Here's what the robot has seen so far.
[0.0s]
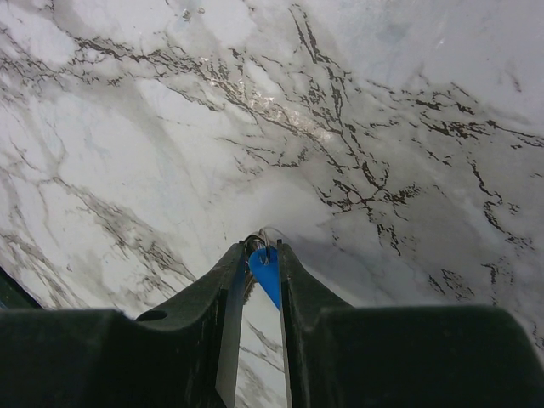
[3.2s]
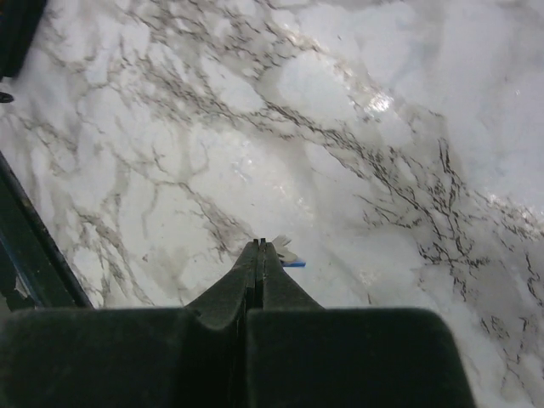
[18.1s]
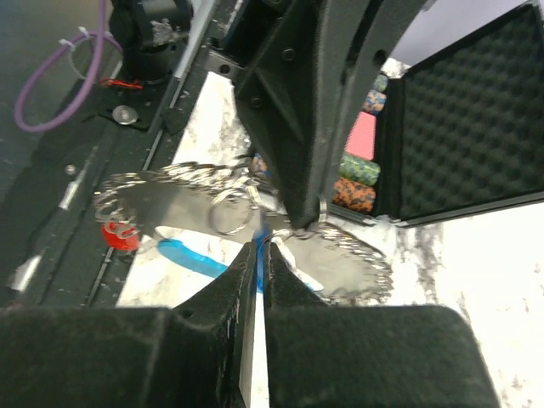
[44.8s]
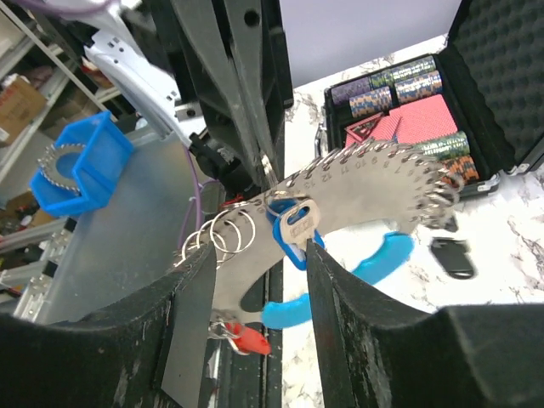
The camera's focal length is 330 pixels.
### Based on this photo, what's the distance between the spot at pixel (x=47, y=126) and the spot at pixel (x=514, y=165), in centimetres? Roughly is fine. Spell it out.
Two hundred ninety centimetres.

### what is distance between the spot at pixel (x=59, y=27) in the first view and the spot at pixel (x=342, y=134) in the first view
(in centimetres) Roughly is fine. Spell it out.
Sixteen centimetres.

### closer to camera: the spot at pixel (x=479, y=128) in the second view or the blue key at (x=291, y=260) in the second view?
The spot at pixel (x=479, y=128) in the second view.

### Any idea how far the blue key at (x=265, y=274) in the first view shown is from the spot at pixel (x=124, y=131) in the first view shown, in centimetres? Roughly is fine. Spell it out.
Eleven centimetres.

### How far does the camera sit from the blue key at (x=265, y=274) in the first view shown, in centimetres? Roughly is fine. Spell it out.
Sixteen centimetres.

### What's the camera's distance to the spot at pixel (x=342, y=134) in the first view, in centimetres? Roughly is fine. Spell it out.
Twelve centimetres.

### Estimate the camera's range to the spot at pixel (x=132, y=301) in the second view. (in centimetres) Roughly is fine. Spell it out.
Thirty-four centimetres.

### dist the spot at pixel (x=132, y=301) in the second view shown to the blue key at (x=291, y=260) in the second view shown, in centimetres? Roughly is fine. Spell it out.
Nineteen centimetres.

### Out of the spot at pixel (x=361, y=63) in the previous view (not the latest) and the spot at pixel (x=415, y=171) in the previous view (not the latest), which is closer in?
The spot at pixel (x=361, y=63) in the previous view (not the latest).

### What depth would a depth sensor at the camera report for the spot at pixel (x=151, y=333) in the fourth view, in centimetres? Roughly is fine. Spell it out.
Seven centimetres.

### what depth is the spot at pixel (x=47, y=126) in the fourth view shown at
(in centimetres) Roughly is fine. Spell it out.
Two hundred forty-five centimetres.

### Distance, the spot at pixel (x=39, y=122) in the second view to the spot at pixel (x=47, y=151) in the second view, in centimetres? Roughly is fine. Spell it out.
Four centimetres.

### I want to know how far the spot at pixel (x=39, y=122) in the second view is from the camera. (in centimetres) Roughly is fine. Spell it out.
Forty centimetres.

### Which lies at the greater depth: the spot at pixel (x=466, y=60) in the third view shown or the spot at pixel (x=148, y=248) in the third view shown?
The spot at pixel (x=466, y=60) in the third view shown.

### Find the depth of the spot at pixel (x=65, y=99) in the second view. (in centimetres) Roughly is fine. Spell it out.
Thirty-seven centimetres.

